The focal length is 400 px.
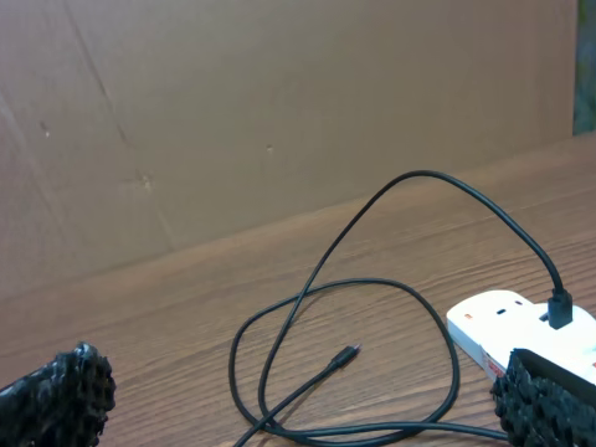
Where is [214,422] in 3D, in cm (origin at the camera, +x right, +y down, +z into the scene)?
(-6.8, 16.1, 32.8)

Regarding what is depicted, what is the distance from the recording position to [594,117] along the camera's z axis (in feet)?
2.017

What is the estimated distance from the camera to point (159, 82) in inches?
21.73

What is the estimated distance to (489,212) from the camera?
48.6 cm

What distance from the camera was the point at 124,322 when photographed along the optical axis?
0.511 meters

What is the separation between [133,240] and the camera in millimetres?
637

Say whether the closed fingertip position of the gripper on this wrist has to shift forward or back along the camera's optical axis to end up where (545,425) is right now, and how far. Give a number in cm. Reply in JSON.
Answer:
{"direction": "back", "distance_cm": 1.7}

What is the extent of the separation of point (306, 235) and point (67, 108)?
37.0cm

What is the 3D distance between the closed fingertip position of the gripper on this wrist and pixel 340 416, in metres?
0.232

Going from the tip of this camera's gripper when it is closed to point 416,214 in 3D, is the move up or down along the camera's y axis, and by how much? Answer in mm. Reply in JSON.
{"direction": "up", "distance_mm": 47}

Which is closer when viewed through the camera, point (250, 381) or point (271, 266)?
point (250, 381)

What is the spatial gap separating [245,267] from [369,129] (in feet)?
0.891

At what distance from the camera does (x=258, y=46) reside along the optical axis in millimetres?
543

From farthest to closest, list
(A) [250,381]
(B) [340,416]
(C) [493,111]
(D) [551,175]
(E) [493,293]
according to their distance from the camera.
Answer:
(C) [493,111] > (D) [551,175] > (A) [250,381] > (E) [493,293] > (B) [340,416]

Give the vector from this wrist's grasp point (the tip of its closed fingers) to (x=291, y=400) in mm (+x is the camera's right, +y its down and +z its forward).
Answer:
(-8, 104, 221)

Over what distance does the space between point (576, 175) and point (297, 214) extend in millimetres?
389

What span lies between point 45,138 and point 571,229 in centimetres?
67.0

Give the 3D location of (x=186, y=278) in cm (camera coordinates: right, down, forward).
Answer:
(-15.3, 7.6, 56.3)

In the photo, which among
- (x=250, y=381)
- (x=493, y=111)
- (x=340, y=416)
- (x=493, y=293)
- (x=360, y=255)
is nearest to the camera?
(x=340, y=416)

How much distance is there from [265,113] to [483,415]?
1.499 ft

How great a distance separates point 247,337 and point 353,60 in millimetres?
394

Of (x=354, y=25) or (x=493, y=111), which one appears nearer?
(x=354, y=25)

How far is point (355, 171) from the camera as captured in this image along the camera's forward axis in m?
0.622

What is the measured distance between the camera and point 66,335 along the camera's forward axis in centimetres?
52.3

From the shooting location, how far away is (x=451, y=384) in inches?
11.49

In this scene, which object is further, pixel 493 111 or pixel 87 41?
pixel 493 111

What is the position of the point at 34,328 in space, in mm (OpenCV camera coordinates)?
(-365, 145, 567)
